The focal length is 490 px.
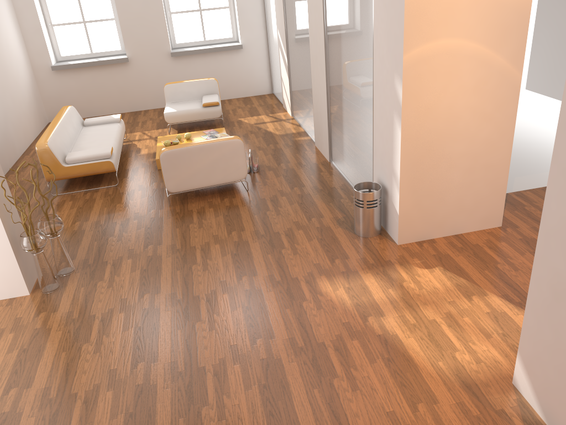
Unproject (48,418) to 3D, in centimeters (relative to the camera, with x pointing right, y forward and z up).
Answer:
(-139, 291, -122)

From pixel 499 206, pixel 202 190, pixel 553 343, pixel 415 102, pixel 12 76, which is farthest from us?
pixel 12 76

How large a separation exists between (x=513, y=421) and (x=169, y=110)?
6.62 m

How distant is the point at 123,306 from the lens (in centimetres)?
384

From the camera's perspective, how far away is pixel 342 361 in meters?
3.13

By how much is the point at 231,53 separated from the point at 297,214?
5.39 meters

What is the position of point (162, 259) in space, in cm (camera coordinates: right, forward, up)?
(-109, 442, -43)

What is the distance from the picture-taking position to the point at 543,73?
8.07 metres

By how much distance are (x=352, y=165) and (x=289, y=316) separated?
7.44 ft

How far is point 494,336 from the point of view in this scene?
3.22 meters

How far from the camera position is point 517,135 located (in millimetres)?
9000

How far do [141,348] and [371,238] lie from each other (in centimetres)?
220

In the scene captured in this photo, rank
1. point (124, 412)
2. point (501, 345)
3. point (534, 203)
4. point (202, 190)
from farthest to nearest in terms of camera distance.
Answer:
point (202, 190) > point (534, 203) > point (501, 345) > point (124, 412)

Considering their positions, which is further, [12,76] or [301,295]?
[12,76]

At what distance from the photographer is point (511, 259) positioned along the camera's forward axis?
13.0 feet

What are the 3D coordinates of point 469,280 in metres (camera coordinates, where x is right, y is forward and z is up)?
(1.44, 3.77, -0.53)

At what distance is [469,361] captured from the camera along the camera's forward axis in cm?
304

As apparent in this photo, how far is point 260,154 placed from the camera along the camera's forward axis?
6.70 meters

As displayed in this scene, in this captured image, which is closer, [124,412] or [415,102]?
[124,412]

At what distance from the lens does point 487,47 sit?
369 cm

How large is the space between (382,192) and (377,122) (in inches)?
25.2

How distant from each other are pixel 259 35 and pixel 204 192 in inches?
187

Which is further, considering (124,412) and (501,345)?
(501,345)
